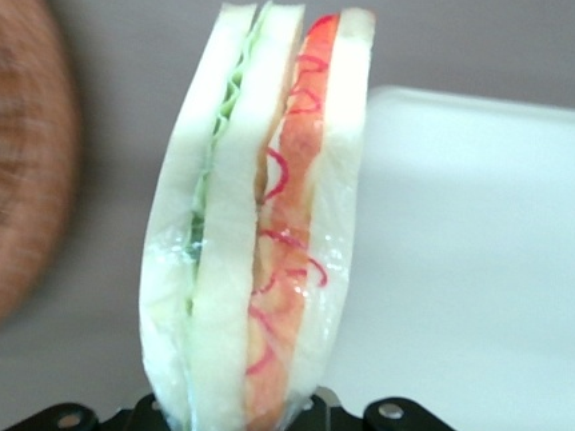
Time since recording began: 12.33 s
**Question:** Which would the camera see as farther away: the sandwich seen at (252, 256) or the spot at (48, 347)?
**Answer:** spot at (48, 347)

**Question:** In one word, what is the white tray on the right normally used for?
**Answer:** Carrying

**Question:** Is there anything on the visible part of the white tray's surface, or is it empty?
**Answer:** The visible part of the white tray is empty.

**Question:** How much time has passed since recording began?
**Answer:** 12.33 s have passed since recording began.

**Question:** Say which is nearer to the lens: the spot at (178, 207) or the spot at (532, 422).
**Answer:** spot at (178, 207)

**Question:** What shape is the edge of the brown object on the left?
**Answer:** Its visible edge is curved, like part of a circle.

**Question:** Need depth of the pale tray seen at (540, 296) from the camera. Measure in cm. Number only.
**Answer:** 34.6

